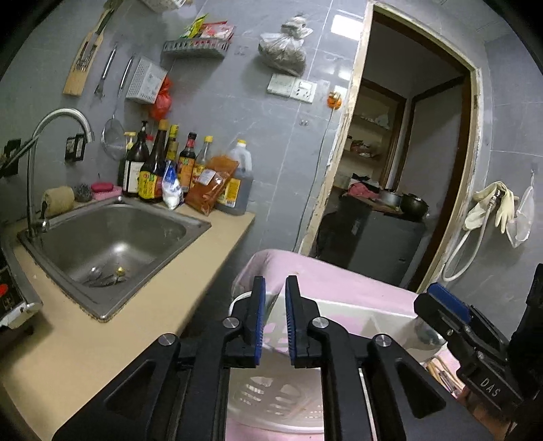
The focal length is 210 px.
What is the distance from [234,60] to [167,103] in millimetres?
310

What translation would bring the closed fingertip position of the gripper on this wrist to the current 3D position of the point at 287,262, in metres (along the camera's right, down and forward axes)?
(0.034, 0.039, 0.330)

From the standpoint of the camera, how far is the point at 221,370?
0.188 ft

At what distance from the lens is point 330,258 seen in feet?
5.06

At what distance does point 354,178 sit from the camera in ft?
6.15

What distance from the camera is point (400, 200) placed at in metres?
1.29

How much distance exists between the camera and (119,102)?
457 mm

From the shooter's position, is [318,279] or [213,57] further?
[213,57]

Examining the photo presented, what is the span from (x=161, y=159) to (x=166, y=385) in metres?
0.65

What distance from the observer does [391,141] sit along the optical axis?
1703mm

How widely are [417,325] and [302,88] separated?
770 mm

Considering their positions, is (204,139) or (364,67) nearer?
(204,139)

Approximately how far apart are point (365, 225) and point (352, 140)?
1.17 metres

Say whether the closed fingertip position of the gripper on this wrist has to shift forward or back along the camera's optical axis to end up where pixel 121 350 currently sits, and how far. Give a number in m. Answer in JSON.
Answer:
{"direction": "forward", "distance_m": 0.021}

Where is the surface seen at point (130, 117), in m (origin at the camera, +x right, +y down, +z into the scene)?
(-0.517, -0.404, 0.544)

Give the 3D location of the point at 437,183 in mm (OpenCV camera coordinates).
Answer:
(1134, -314, 1075)

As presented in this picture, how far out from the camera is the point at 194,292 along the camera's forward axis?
294 mm

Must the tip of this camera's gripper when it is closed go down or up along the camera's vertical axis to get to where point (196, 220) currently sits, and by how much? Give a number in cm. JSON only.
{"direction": "up", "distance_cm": 5.9}

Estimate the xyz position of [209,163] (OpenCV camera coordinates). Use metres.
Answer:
(-0.216, -0.226, 0.671)

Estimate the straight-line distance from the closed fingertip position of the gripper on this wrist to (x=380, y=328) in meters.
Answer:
0.12

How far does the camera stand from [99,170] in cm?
49.0

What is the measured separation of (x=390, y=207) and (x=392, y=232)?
21.1cm

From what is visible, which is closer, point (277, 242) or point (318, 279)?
point (318, 279)

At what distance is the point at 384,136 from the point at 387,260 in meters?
1.38

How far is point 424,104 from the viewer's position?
1.27 metres

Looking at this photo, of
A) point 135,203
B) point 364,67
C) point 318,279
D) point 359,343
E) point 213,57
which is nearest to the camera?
point 359,343

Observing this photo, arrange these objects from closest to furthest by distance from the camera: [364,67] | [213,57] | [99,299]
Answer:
[99,299] → [213,57] → [364,67]
